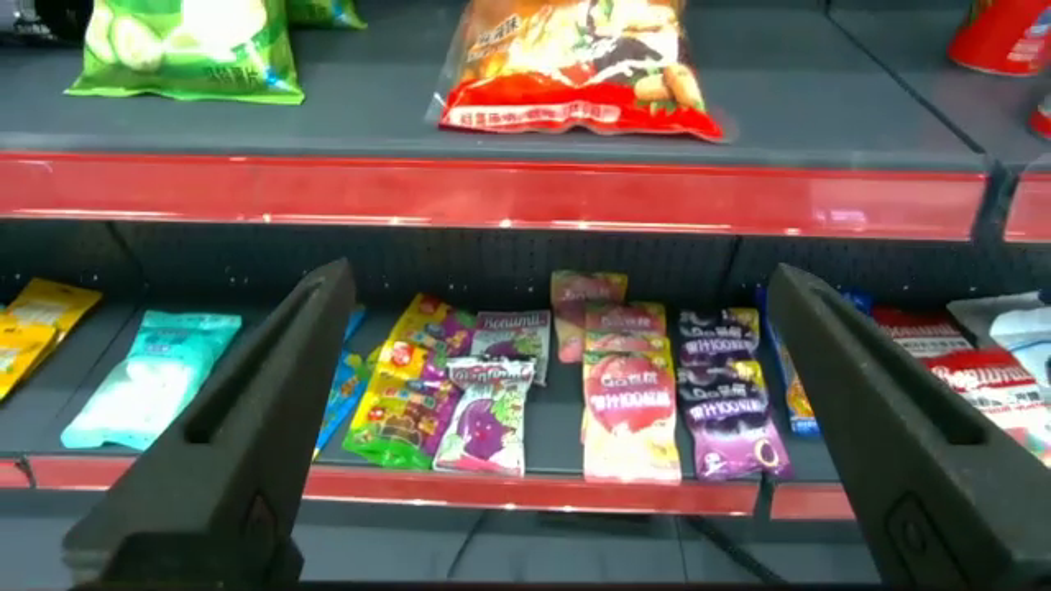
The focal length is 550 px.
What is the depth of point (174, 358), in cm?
71.6
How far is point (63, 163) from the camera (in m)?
0.335
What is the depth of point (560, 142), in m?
0.331
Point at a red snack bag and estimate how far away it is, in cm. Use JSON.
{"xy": [573, 66], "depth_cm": 32.7}
